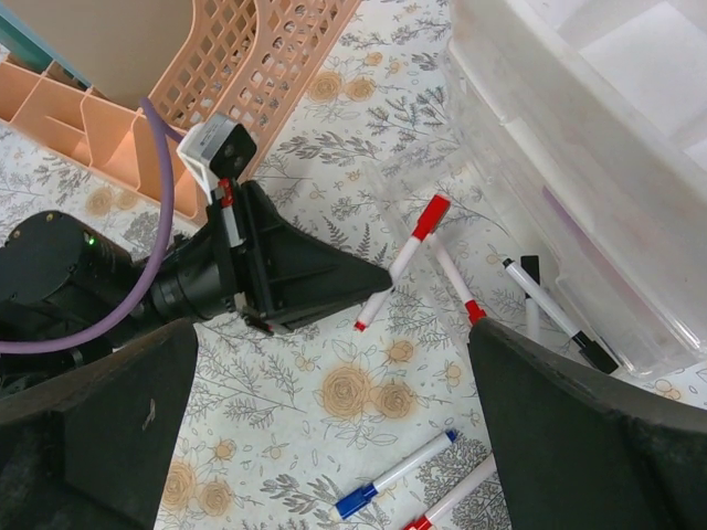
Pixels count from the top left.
Prompt: Gripper shoves the red-capped marker @ column 435, row 210 sideways, camera view: which way does it go, right or left?
Response: right

Prompt: If each object's y is its pixel distance from the top edge of the image, which is farther from zero, the red-capped marker @ column 435, row 210 or the blue marker @ column 358, row 499?
Response: the blue marker

